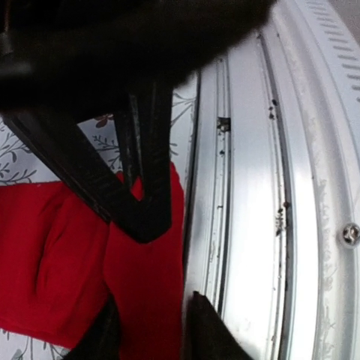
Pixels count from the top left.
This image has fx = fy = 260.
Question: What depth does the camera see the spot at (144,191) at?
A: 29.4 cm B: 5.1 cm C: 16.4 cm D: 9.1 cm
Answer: D

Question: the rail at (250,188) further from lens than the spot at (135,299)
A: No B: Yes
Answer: B

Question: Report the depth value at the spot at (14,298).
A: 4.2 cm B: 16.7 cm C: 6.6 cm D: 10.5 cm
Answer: D

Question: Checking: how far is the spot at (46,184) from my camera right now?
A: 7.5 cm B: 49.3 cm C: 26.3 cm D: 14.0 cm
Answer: D

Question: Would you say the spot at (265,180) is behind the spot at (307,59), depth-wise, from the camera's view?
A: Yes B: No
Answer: B

